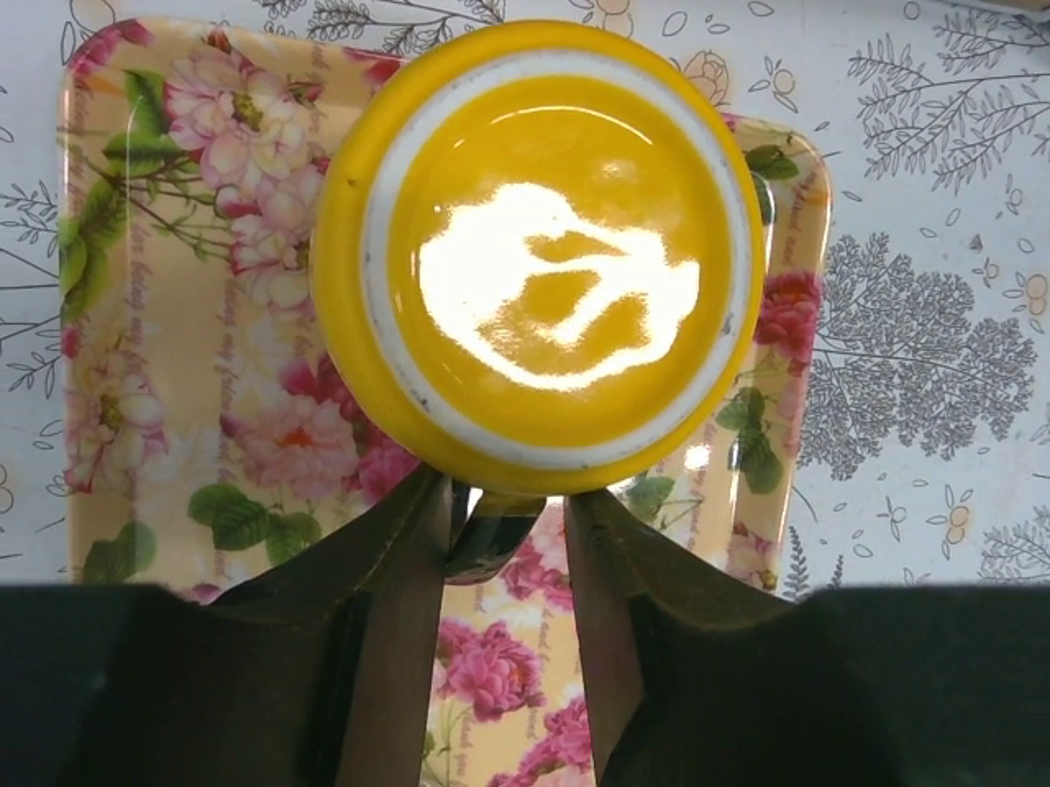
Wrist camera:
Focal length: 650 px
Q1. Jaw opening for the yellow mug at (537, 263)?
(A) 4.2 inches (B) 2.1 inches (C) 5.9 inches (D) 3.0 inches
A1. D

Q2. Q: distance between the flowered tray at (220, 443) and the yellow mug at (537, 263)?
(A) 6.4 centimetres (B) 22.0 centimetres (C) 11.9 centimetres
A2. C

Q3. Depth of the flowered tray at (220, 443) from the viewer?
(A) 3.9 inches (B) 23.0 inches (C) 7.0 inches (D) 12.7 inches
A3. C

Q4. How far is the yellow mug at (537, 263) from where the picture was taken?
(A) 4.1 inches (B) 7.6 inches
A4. A

